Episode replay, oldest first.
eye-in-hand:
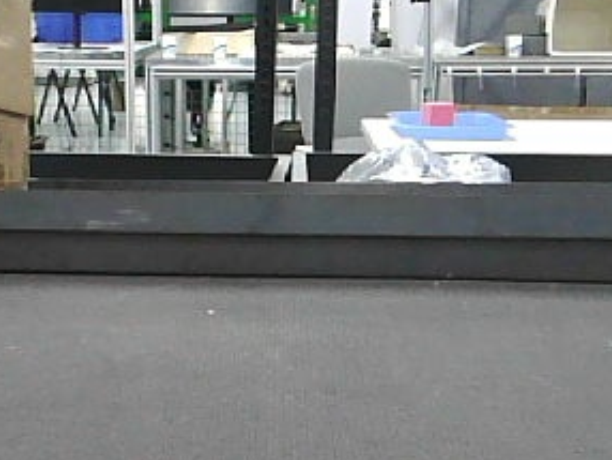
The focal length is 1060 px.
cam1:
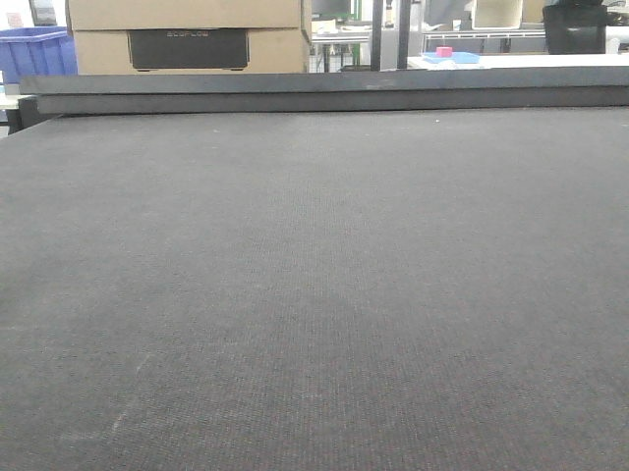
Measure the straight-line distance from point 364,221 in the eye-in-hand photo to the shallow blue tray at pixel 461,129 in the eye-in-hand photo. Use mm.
1353 mm
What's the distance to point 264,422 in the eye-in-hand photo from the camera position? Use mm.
615 mm
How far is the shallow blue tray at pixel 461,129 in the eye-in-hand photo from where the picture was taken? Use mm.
2244 mm
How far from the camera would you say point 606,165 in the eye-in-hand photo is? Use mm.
1843 mm
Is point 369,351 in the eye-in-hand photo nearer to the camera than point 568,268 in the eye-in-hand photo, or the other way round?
point 369,351 in the eye-in-hand photo
